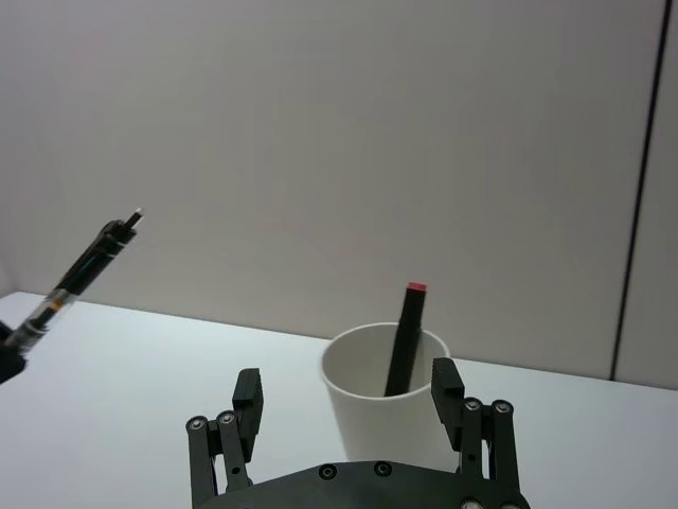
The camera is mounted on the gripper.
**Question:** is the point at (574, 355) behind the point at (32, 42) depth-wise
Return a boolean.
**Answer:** false

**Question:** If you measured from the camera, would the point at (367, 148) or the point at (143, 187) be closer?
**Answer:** the point at (367, 148)

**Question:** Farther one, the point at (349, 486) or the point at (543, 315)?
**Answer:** the point at (543, 315)

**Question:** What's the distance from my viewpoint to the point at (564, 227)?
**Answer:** 348 mm

